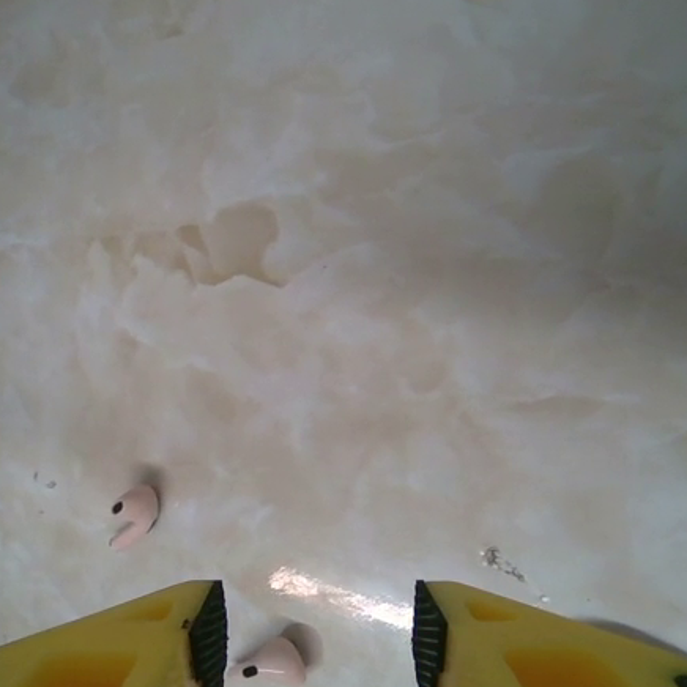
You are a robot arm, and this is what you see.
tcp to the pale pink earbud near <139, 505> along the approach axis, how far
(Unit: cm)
around 10.9 centimeters
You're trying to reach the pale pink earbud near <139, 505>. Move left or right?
left
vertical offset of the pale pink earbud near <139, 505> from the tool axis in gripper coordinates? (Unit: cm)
down by 6.4 centimeters
